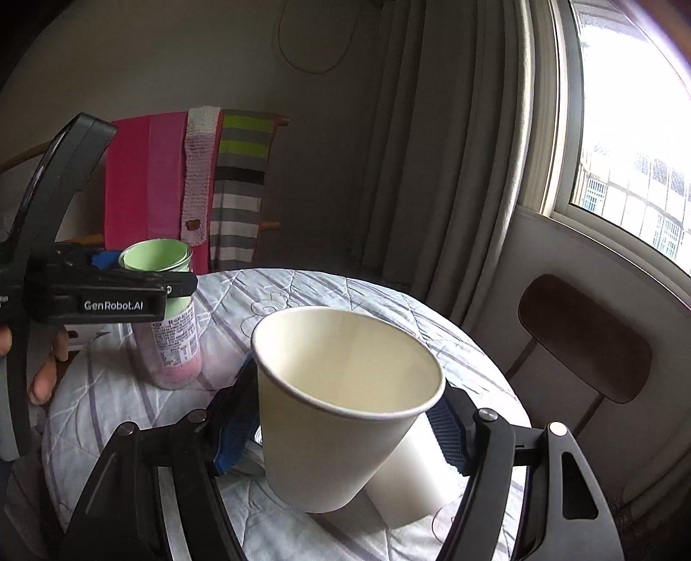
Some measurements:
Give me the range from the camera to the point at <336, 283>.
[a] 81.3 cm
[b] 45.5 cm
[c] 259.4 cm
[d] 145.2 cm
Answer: [b]
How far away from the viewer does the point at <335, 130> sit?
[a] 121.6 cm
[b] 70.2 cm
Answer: [a]
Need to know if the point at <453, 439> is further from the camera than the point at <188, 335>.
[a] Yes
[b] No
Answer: [b]
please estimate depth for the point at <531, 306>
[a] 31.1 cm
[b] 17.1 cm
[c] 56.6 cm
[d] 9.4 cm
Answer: [c]
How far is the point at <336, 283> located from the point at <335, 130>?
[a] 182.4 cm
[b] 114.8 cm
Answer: [b]
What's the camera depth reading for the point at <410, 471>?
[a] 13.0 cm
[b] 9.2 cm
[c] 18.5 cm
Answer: [a]
